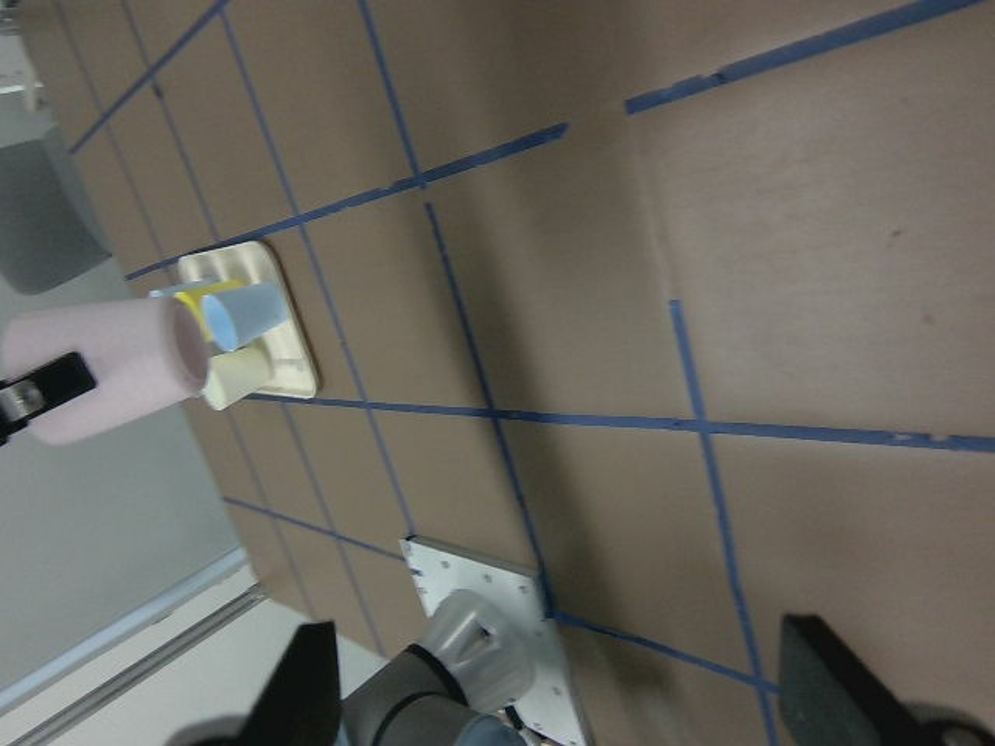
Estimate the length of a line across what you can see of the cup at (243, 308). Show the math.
Real size ≈ 6.6 cm
Endpoints: (237, 288), (254, 338)
Apparent size = √((254 - 237)² + (338 - 288)²) = 53 px
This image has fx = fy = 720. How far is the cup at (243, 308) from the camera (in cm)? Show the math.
Depth = focal length · real size / apparent size = 720 · 6.6 / 53 = 89.7 cm
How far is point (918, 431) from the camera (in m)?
0.434
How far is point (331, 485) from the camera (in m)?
1.087
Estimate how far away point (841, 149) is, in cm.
39.9
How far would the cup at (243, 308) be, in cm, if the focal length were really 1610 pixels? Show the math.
Depth = focal length · real size / apparent size = 1610 · 6.6 / 53 = 200.5 cm
